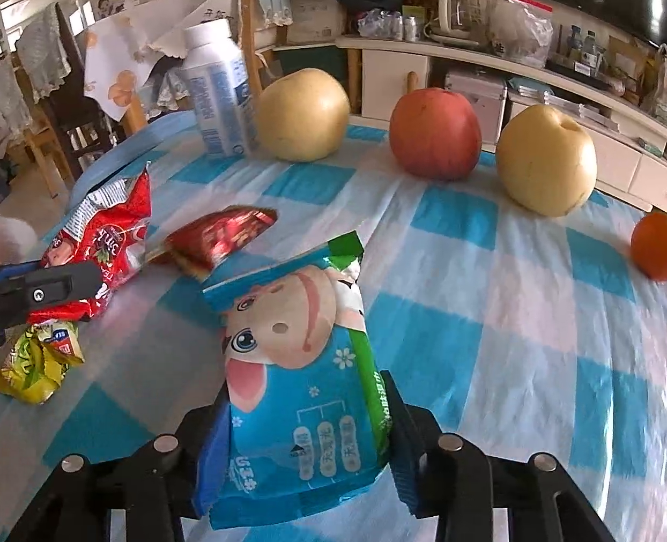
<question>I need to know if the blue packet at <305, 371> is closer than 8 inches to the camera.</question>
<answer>yes</answer>
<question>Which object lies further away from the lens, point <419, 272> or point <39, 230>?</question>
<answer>I think point <39, 230>.</answer>
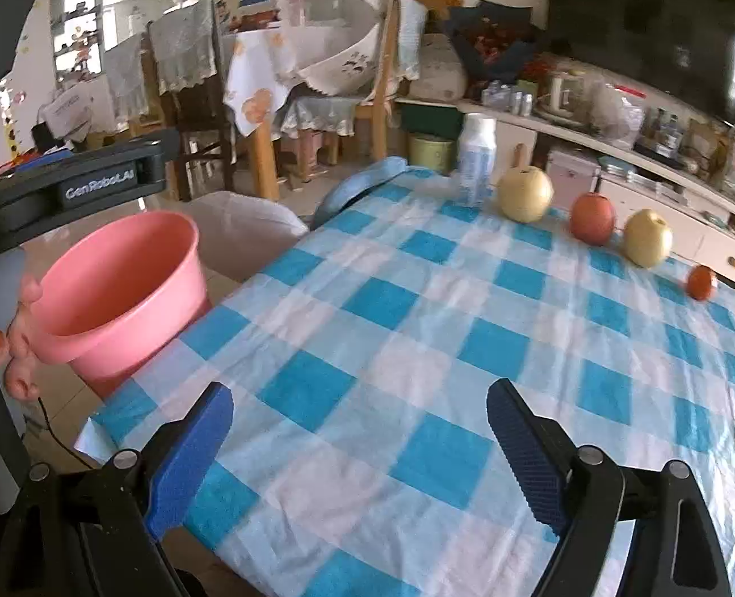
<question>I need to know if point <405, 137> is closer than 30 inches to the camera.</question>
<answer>no</answer>
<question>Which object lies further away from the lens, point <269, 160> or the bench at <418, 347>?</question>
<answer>I think point <269, 160>.</answer>
